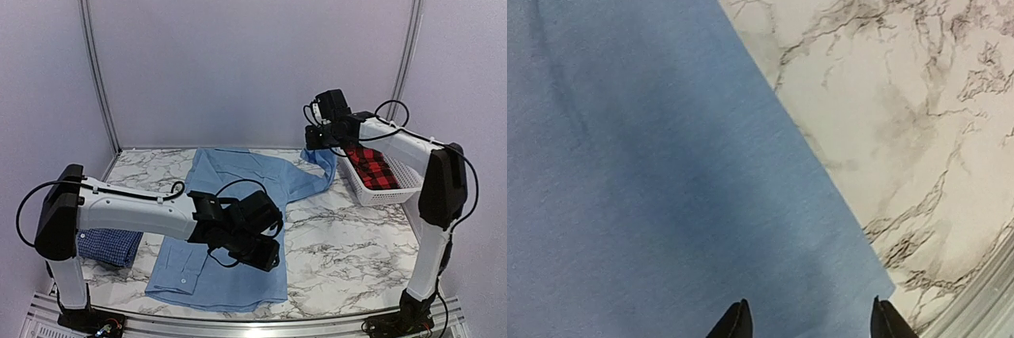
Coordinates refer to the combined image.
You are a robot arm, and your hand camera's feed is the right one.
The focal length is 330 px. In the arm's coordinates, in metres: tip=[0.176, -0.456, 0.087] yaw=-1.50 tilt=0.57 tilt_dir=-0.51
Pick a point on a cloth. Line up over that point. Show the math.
Cloth: pixel (807, 316)
Spot straight below the gripper: (764, 255)
Offset right in the image ≈ 0.023 m
Offset up in the image ≈ -0.040 m
Image right, in the arm's axes = (cos(yaw), sin(yaw)) = (cos(-1.50), sin(-1.50)) = (0.071, -0.997)
Image up, in the arm's axes = (-sin(yaw), cos(yaw)) = (0.997, 0.071)
Move = offset right * image right + offset up * image up = 0.023 * (0.071, -0.997) + (-0.040) * (0.997, 0.071) = (-0.038, -0.026) m
New position = tip + move = (0.176, -0.456) + (-0.038, -0.026) = (0.138, -0.482) m
Length of the move = sqrt((-0.038)^2 + (-0.026)^2) = 0.046 m
Lined up before the move (within 0.02 m)? 0.046 >= 0.02, so no
